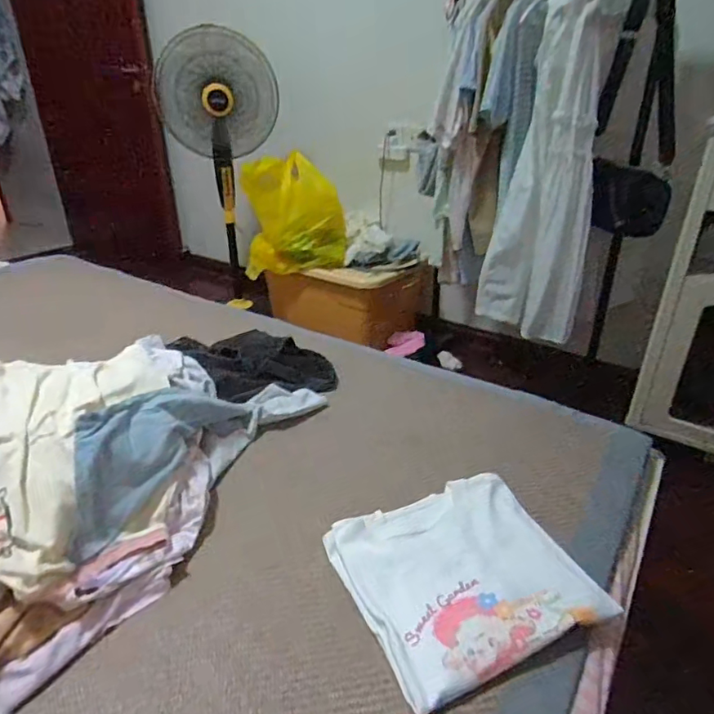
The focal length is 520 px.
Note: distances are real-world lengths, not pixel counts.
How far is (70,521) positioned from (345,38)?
6.601ft

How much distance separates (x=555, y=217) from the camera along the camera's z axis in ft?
4.776

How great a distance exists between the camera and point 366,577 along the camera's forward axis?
24.31 inches

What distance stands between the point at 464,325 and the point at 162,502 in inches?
57.86

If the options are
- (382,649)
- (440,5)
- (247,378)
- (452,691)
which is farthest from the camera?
(440,5)

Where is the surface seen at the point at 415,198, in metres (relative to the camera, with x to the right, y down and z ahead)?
(0.242, -0.652, 2.133)

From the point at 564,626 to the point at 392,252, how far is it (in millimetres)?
1702

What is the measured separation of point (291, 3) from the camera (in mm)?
2012

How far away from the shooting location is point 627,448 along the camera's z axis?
854 mm

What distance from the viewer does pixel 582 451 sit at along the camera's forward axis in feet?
2.544

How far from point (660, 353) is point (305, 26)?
176.7 centimetres

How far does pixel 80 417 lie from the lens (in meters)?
0.636

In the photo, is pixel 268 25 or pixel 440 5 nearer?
pixel 440 5

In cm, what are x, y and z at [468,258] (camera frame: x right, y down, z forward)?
(36.2, -31.9, 167.3)

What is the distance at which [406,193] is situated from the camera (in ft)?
7.093

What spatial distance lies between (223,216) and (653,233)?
5.919 feet

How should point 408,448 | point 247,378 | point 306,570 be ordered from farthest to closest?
point 247,378
point 408,448
point 306,570

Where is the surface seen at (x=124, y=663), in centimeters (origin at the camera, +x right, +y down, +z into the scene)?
(-24.3, 32.1, 54.9)

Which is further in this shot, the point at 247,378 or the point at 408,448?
the point at 247,378

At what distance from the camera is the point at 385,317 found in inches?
80.80

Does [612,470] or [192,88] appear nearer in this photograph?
[612,470]

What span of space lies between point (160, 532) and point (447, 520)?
0.369 m

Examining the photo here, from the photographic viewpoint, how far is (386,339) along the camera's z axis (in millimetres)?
2074
